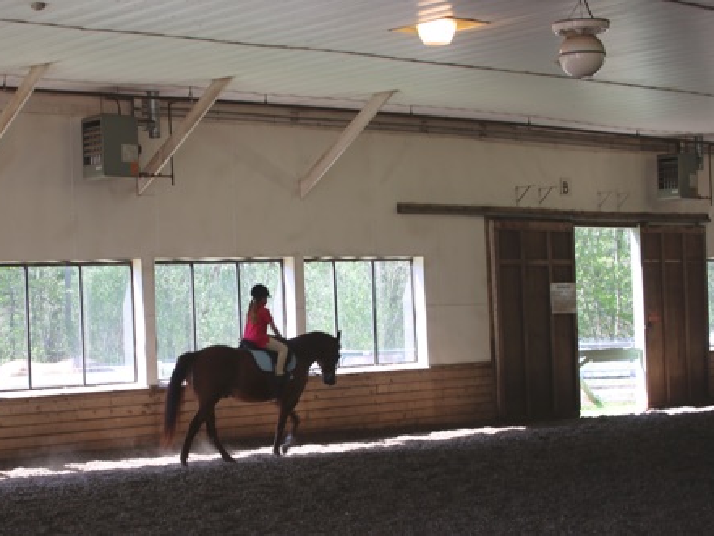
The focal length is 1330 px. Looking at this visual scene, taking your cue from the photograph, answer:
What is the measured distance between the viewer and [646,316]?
1874 centimetres

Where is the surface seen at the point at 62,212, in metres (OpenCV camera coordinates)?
(-2.86, -0.54, 12.80)

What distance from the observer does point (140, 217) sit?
524 inches

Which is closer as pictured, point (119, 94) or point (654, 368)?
point (119, 94)

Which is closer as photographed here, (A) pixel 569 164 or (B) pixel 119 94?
(B) pixel 119 94

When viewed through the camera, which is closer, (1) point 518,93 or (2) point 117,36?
(2) point 117,36

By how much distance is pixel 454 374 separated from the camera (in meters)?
16.1

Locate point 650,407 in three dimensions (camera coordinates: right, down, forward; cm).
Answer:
(407, 194, 1873)

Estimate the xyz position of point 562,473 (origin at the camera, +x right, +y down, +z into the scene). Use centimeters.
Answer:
(158, 158, 1030)

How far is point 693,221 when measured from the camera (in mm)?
19408

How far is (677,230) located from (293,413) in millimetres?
8325

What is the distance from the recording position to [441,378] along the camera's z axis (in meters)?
15.9

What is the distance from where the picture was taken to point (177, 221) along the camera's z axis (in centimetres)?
1359

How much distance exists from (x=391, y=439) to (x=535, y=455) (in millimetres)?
2885

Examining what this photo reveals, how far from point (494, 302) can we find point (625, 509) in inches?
323

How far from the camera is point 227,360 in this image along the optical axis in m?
11.8

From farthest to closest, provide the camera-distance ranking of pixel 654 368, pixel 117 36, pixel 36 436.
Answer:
pixel 654 368 > pixel 36 436 > pixel 117 36

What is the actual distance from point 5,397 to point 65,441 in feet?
2.46

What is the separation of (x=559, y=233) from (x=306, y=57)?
6768 millimetres

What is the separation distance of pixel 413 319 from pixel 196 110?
14.7 feet

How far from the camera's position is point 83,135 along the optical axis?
12907 millimetres

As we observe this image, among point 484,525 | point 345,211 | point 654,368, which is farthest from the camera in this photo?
point 654,368

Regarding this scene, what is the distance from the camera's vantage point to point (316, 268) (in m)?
14.9
